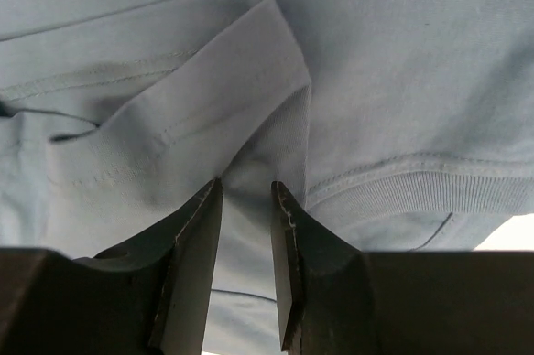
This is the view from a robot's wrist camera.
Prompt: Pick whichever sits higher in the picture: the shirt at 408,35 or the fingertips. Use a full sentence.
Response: The shirt at 408,35 is higher in the picture.

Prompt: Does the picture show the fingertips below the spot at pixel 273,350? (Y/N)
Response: N.

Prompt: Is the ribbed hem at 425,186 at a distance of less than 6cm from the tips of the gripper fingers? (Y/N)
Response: N.

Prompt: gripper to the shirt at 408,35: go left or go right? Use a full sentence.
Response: With the gripper as reference, the shirt at 408,35 sits to the right.

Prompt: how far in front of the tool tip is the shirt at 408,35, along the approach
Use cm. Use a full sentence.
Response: In the pointing direction, the distance still to close between the jaws and the shirt at 408,35 is 2.2cm.

